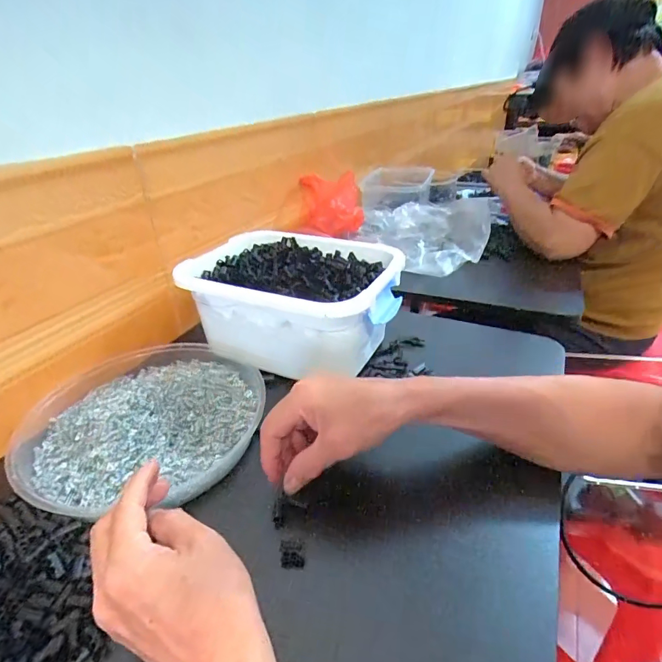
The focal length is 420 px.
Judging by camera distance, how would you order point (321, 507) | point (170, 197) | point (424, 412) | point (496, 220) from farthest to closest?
point (496, 220) > point (170, 197) > point (321, 507) > point (424, 412)

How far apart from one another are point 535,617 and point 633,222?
73.0cm

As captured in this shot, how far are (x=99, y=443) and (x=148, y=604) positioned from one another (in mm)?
211

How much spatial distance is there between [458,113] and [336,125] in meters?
1.628

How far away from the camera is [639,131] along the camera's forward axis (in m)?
0.701

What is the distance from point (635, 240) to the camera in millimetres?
800

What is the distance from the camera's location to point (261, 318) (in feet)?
1.537

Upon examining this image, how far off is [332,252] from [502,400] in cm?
31.4

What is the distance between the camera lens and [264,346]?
49.4 centimetres

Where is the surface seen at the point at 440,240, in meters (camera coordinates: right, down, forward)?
(0.220, -0.181, 0.845)

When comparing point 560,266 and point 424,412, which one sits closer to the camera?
point 424,412

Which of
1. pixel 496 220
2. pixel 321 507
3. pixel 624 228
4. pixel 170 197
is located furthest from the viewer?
pixel 496 220

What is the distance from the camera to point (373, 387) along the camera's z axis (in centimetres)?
34.4

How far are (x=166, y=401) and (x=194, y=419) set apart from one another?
0.115 feet

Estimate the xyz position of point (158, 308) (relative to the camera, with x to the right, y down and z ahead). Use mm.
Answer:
(-240, -31, 583)

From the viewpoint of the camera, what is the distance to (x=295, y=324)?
451 mm

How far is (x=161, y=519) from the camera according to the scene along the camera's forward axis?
281 millimetres

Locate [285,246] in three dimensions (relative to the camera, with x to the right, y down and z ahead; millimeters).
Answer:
(-64, -120, 598)

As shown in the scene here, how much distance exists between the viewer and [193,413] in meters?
0.440

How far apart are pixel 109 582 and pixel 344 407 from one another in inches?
7.33

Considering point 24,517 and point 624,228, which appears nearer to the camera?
point 24,517

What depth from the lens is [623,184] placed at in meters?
0.734

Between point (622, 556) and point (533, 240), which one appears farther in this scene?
point (533, 240)
